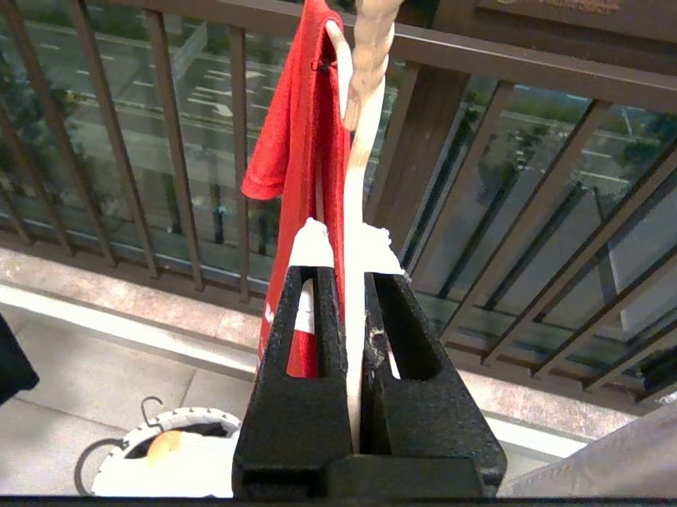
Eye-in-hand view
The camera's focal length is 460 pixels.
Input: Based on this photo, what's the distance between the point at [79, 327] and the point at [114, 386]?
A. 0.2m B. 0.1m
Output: A
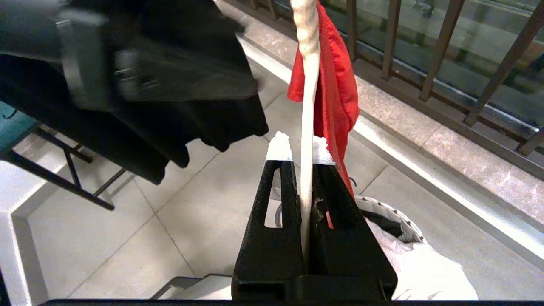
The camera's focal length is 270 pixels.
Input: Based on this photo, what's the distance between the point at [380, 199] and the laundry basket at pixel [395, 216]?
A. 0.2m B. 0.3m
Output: B
